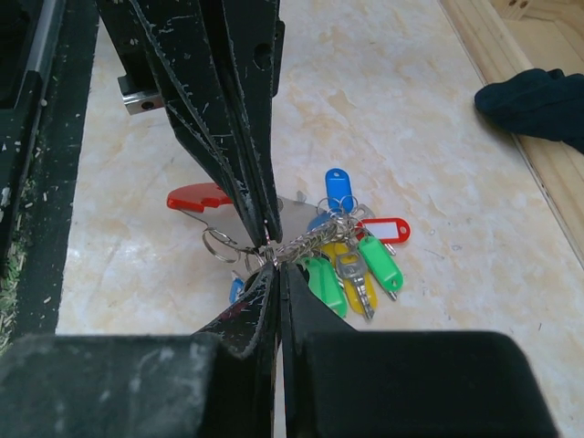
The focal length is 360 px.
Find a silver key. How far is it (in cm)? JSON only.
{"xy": [353, 271], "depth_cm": 27.3}
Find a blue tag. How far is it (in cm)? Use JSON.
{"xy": [338, 182], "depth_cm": 31.5}
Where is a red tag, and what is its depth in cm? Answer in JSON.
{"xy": [392, 230], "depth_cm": 30.5}
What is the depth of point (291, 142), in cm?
33.7
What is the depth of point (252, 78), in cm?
13.3
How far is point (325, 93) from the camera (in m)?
0.384
